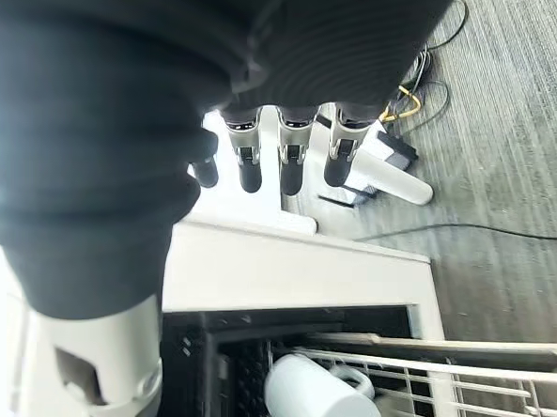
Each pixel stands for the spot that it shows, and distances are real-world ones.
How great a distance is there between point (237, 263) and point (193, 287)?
2.41 inches

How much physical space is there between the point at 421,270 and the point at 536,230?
0.225m

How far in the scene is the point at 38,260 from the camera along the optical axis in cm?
4.6

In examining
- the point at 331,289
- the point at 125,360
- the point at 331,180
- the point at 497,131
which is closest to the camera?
the point at 125,360

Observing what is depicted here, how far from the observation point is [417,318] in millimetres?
577

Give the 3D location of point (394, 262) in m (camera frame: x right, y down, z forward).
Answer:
(0.228, 0.108, 0.585)

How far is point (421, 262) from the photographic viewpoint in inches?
26.05

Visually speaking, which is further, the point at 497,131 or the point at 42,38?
the point at 497,131

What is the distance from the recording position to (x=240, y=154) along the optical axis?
0.164 metres

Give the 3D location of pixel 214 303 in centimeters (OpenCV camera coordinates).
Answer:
(-6.8, 10.2, 30.5)

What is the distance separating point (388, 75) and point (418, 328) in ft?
1.986

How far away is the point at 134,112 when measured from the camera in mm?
45

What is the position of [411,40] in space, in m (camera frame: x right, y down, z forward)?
(0.030, -0.038, 0.071)

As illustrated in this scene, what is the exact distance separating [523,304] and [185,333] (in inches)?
25.91

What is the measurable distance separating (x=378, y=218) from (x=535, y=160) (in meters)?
0.360

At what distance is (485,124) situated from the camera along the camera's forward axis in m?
0.712

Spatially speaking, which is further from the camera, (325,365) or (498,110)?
(498,110)

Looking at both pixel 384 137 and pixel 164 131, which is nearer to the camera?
pixel 164 131

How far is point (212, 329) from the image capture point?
0.296 metres

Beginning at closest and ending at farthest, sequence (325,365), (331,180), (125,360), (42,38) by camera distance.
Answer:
(42,38) < (125,360) < (331,180) < (325,365)

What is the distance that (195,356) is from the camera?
0.276 meters

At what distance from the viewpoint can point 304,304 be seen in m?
0.392

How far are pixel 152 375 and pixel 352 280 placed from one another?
435 millimetres
